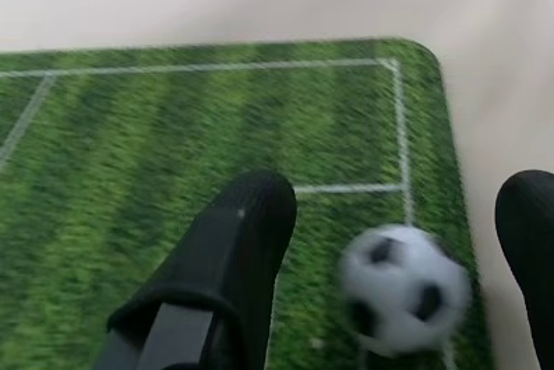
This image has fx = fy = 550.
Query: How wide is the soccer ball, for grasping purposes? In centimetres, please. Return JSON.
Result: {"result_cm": 2.3}
